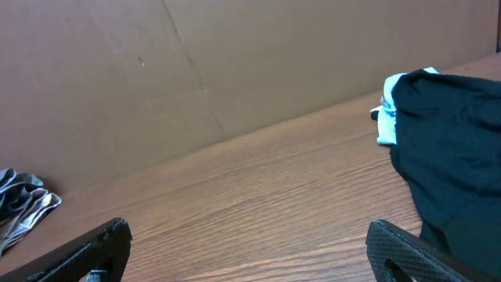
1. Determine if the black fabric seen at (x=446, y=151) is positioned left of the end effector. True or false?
False
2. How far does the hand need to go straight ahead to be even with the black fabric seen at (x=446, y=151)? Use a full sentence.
The gripper's remaining advance to be level with the black fabric seen at (x=446, y=151) is 20.7 cm.
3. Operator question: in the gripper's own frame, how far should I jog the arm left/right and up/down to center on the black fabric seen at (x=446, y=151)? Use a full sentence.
The in-plane displacement from the gripper axis to the black fabric seen at (x=446, y=151) amounts to 24.4 cm right and 7.1 cm down.
